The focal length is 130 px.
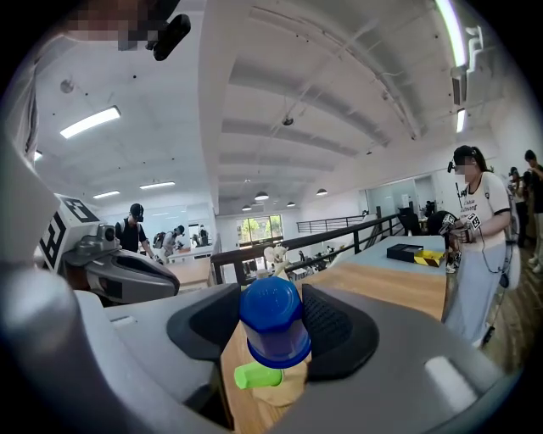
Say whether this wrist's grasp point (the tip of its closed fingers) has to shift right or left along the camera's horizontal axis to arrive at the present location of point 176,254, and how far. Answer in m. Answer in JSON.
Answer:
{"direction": "left", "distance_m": 2.111}

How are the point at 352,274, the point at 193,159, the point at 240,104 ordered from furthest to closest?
the point at 193,159
the point at 240,104
the point at 352,274

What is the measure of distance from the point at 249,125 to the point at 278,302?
154.16 inches

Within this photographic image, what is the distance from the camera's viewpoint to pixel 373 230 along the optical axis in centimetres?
407.6

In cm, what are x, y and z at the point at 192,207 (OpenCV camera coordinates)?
(-326.3, -53.2, 475.8)

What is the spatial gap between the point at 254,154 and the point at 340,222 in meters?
5.180

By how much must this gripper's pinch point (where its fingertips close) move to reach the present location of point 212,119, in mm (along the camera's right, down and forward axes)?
(-533, -967, 825)

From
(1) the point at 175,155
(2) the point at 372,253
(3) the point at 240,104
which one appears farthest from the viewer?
(1) the point at 175,155

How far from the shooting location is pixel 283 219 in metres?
6.925

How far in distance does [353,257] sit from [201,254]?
9.053 ft

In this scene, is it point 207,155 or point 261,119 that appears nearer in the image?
point 207,155

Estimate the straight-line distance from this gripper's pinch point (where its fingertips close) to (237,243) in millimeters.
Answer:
6464

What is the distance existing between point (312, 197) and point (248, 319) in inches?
302.26

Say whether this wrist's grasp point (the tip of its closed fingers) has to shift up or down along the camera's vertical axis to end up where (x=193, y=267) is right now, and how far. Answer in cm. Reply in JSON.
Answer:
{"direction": "down", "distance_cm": 52.8}

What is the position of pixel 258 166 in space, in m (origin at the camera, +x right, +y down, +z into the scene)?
(-0.546, -2.157, 4.916)

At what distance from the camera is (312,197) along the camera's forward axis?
7.248 metres

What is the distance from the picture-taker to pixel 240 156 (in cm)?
428.0

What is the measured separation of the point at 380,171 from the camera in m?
4.238

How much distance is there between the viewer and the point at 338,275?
80.4 cm

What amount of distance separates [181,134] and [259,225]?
16.559ft

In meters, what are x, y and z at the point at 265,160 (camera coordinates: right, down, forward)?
(-0.233, -2.321, 4.726)

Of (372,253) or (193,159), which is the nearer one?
(372,253)

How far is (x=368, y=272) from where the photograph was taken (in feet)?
2.409

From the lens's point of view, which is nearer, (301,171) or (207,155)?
(207,155)

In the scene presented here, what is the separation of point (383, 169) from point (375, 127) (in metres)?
1.980

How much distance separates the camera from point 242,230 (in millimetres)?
6330

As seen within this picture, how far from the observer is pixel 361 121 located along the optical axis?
2732 mm
